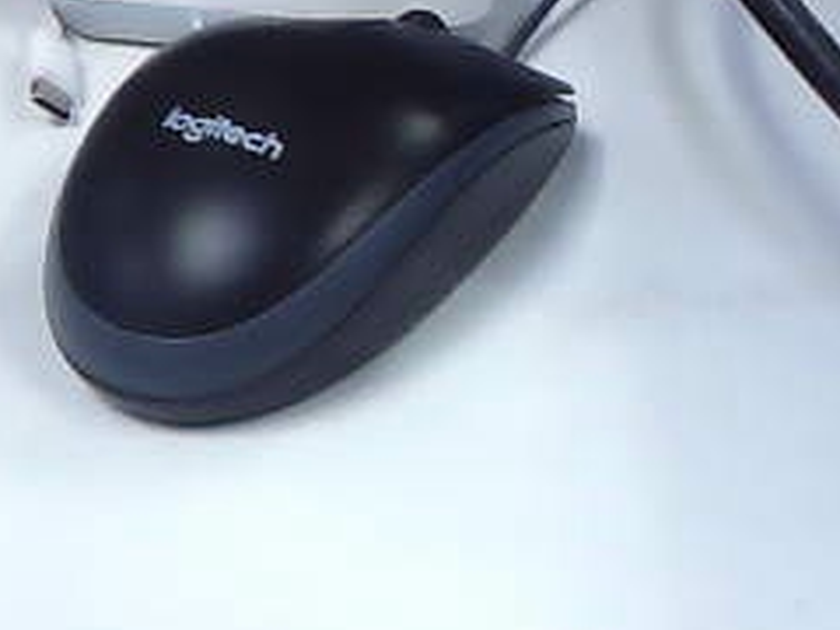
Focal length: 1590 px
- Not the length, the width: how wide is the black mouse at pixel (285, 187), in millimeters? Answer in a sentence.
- The true width of the black mouse at pixel (285, 187) is 59 mm.
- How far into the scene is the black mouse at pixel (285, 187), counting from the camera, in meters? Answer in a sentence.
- The camera sees the black mouse at pixel (285, 187) at a depth of 0.228 m.
